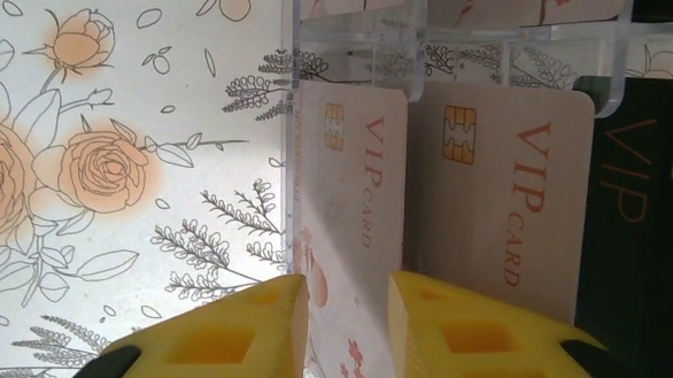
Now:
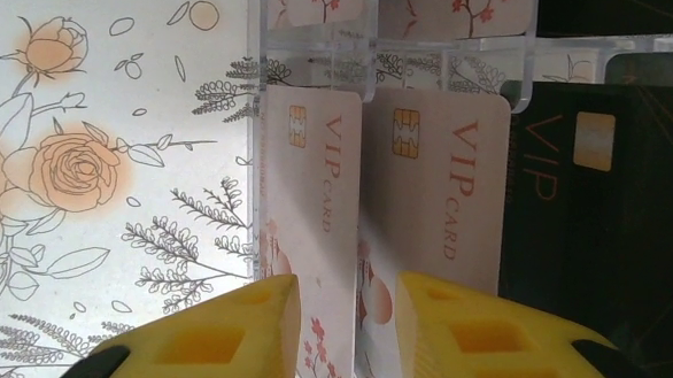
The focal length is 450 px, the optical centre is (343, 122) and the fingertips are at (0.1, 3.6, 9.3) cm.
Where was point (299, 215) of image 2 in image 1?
[336, 226]
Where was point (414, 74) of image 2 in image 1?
[465, 68]
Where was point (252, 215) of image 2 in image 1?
[285, 221]
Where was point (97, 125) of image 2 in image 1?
[124, 123]
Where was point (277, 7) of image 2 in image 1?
out of view
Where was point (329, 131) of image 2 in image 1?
[369, 133]
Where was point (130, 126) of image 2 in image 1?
[158, 125]
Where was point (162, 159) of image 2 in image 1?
[191, 159]
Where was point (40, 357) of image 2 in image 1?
[72, 360]
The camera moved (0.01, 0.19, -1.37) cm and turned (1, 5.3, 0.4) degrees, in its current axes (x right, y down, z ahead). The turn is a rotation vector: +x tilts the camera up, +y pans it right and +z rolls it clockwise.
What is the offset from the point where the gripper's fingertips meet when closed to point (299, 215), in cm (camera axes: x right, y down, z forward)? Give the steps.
In image 1: (336, 226)
Lens distortion: small
Without the rotation = (336, 226) rotated by (-1, -5.3, -0.4) degrees = (295, 235)
Shift in y = 235 - 215 = 20 px
Pixels from centre = 235 - 122 = 113 px
Depth = (focal length * move down - pixels from centre * move ahead) / shift = (450 * 0.19 - 113 * (-1.37)) / 20 = (85.5 - (-154.81)) / 20 = 240.31 / 20 = 12.0 cm
Right of the camera = (x - centre x) * depth / focal length = (299 - 343) * 12.0 / 450 = -1.2 cm
Down from the camera = (y - centre y) * depth / focal length = (215 - 122) * 12.0 / 450 = 2.5 cm
From the fingertips = (right, down, depth) - fingertips = (-1.2, 2.5, 12.0) - (0.1, 3.6, 9.3) = (-1.3, -1.1, 2.7) cm
Between the fingers? no
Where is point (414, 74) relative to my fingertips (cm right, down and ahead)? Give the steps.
In image 1: (465, 68)
Lens distortion: small
Without the rotation = (465, 68) rotated by (-1, -5.3, -0.4) degrees = (421, 76)
Shift in x = 421 - 414 = 7 px, too small to triangulate
Depth by eye ~ 14.7 cm
Right of the camera = (x - centre x) * depth / focal length = (414 - 343) * 14.7 / 450 = 2.3 cm
Down from the camera = (y - centre y) * depth / focal length = (74 - 122) * 14.7 / 450 = -1.6 cm
From the fingertips = (right, down, depth) - fingertips = (2.3, -1.6, 14.7) - (0.1, 3.6, 9.3) = (2.2, -5.2, 5.4) cm
Between the fingers? no
